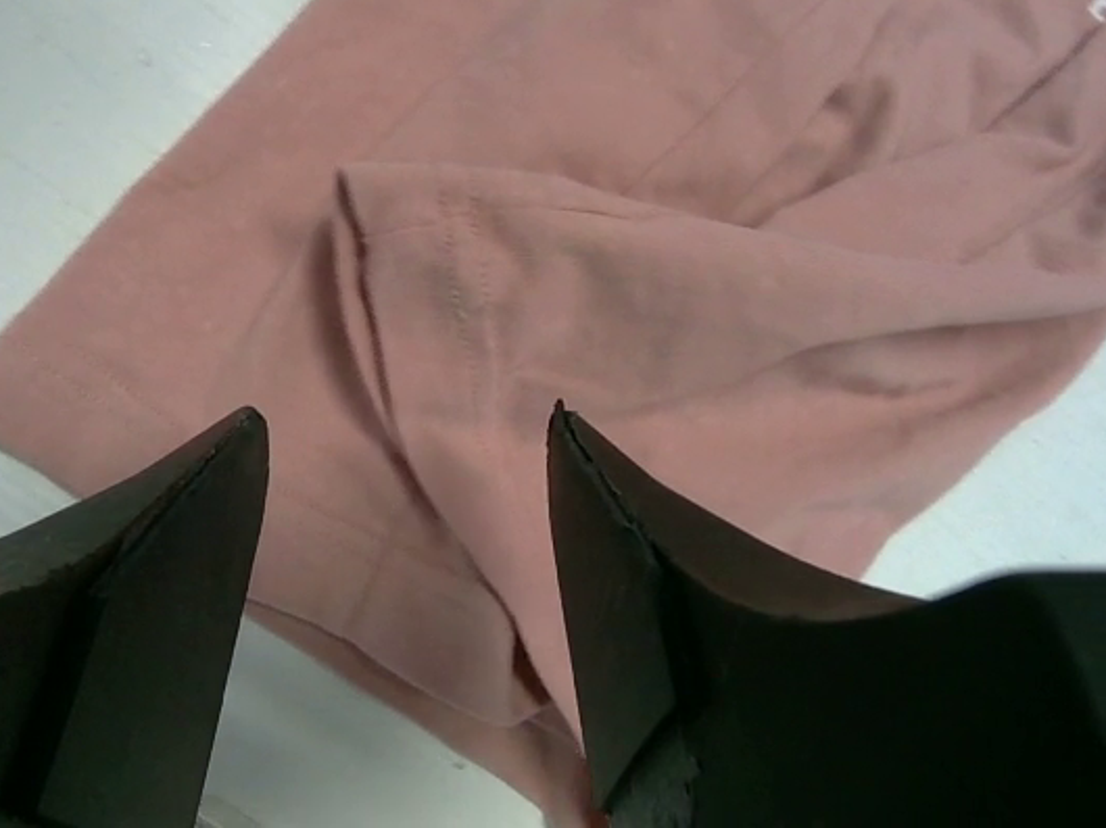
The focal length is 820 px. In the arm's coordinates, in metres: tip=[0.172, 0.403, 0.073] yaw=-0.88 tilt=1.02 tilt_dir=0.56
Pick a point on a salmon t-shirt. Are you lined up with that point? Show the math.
Salmon t-shirt: pixel (693, 134)
Where the gripper would land if it went straight down: (382, 431)
Error right in the picture ≈ 0.085 m
Error up in the picture ≈ 0.080 m
Picture right, in the arm's axes = (cos(yaw), sin(yaw)) = (cos(-0.88), sin(-0.88)) = (0.637, -0.771)
Picture up, in the arm's axes = (-sin(yaw), cos(yaw)) = (0.771, 0.637)
Move = error right × picture right + error up × picture up = 0.085 × (0.637, -0.771) + 0.080 × (0.771, 0.637) = (0.116, -0.015) m
New position = tip + move = (0.172, 0.403) + (0.116, -0.015) = (0.288, 0.388) m
Distance to move = √(0.116² + (-0.015)²) = 0.117 m
Lined up (within 0.02 m)? 0.117 ≥ 0.02, so no
